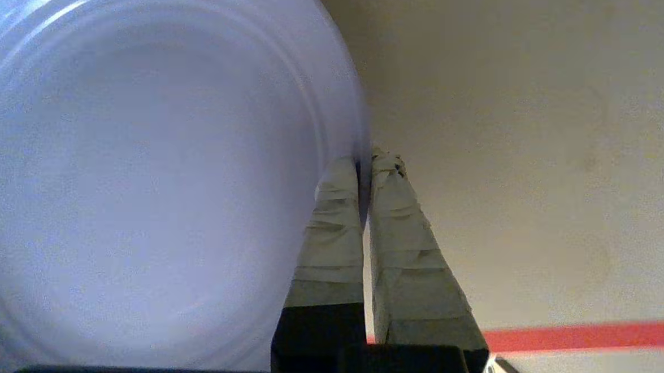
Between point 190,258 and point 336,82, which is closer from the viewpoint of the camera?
point 336,82

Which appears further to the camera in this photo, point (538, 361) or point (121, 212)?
point (121, 212)

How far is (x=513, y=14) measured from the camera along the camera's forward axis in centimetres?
16.3

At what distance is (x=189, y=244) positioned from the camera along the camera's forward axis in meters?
0.167

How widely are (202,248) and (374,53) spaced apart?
11.9cm

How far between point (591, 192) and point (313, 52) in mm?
129

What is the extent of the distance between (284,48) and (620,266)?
0.164 metres

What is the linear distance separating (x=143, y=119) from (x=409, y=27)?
0.425 ft

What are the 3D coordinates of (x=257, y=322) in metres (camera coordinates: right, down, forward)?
(-0.032, 0.058, 0.157)

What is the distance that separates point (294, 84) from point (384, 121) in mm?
42

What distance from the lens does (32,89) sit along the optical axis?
16.8cm

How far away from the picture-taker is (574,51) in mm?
159

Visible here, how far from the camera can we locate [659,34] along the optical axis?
156mm

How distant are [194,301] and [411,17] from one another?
163 mm

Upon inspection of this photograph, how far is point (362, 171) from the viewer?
12.5 cm

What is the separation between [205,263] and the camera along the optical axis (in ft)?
0.544

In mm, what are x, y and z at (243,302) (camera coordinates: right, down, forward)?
(-39, 51, 161)

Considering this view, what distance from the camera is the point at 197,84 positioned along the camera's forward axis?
6.61 inches

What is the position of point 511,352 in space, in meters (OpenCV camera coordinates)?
(0.071, 0.066, 0.145)

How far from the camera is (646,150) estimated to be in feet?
0.496
